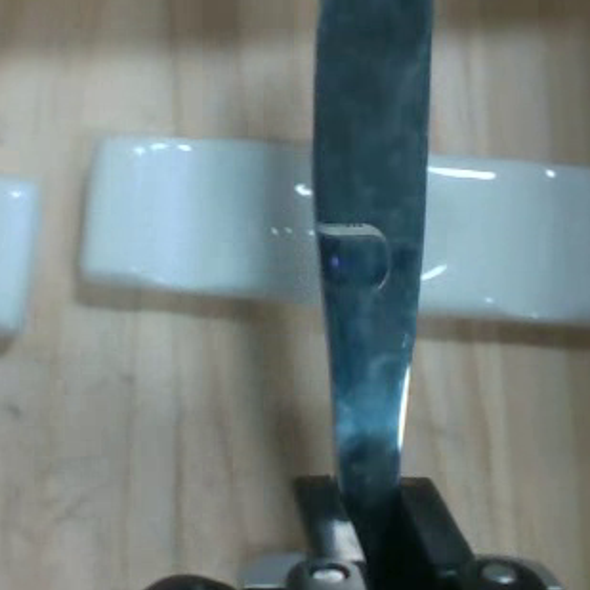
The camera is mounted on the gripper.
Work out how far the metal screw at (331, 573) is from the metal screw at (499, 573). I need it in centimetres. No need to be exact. 2 centimetres
